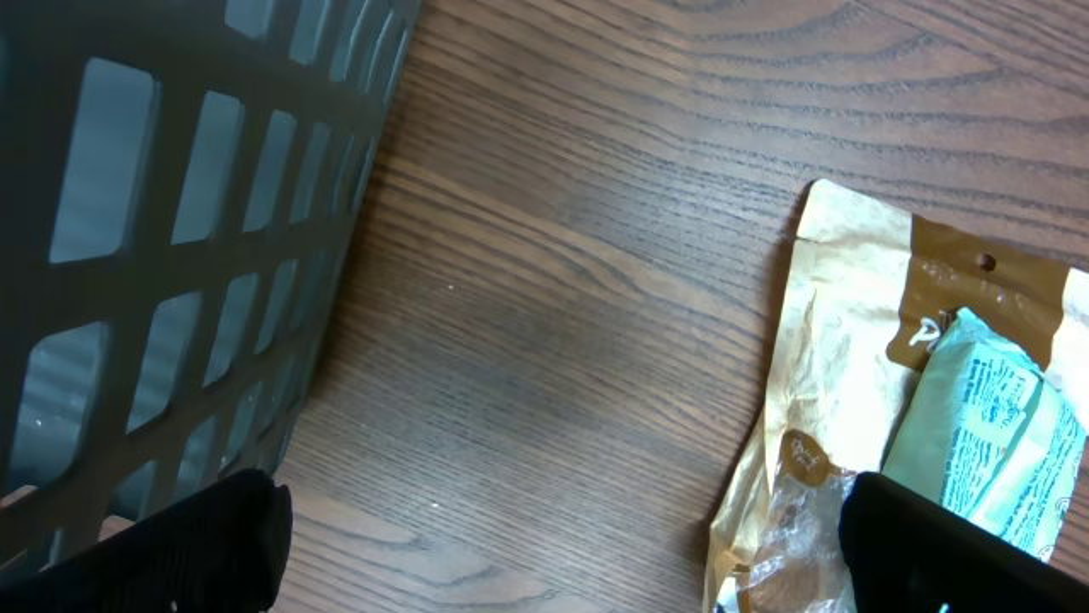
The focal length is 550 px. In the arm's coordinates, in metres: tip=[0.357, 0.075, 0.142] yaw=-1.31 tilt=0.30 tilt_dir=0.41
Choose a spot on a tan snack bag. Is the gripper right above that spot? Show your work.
Tan snack bag: at (890, 269)
Going straight down, the gripper lands at: (560, 328)
Offset right in the image ≈ 0.130 m
Offset up in the image ≈ 0.029 m
Image right, in the arm's axes = (cos(yaw), sin(yaw)) = (cos(-1.31), sin(-1.31)) = (0.258, -0.966)
Image up, in the arm's axes = (-sin(yaw), cos(yaw)) = (0.966, 0.258)
Move = offset right × image right + offset up × image up = 0.130 × (0.258, -0.966) + 0.029 × (0.966, 0.258) = (0.062, -0.118) m
Target = tip + move = (0.357, 0.075) + (0.062, -0.118) = (0.419, -0.043) m
Length of the move = √(0.062² + (-0.118)²) = 0.133 m
Lined up (within 0.02 m)? 0.133 ≥ 0.02, so no
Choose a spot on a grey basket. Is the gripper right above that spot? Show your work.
Grey basket: at (228, 215)
Going straight down, the gripper lands at: (560, 328)
Offset right in the image ≈ -0.074 m
Offset up in the image ≈ 0.049 m
Image right, in the arm's axes = (cos(yaw), sin(yaw)) = (cos(-1.31), sin(-1.31)) = (0.258, -0.966)
Image up, in the arm's axes = (-sin(yaw), cos(yaw)) = (0.966, 0.258)
Move = offset right × image right + offset up × image up = -0.074 × (0.258, -0.966) + 0.049 × (0.966, 0.258) = (0.028, 0.084) m
Target = tip + move = (0.357, 0.075) + (0.028, 0.084) = (0.385, 0.159) m
Length of the move = √(0.028² + 0.084²) = 0.089 m
Lined up (within 0.02 m)? 0.089 ≥ 0.02, so no
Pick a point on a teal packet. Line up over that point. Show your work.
Teal packet: at (989, 443)
Going straight down, the gripper lands at: (560, 328)
Offset right in the image ≈ 0.154 m
Offset up in the image ≈ -0.029 m
Image right, in the arm's axes = (cos(yaw), sin(yaw)) = (cos(-1.31), sin(-1.31)) = (0.258, -0.966)
Image up, in the arm's axes = (-sin(yaw), cos(yaw)) = (0.966, 0.258)
Move = offset right × image right + offset up × image up = 0.154 × (0.258, -0.966) + (-0.029) × (0.966, 0.258) = (0.012, -0.156) m
Target = tip + move = (0.357, 0.075) + (0.012, -0.156) = (0.369, -0.081) m
Length of the move = √(0.012² + (-0.156)²) = 0.156 m
Lined up before moving (within 0.02 m)? 0.156 ≥ 0.02, so no
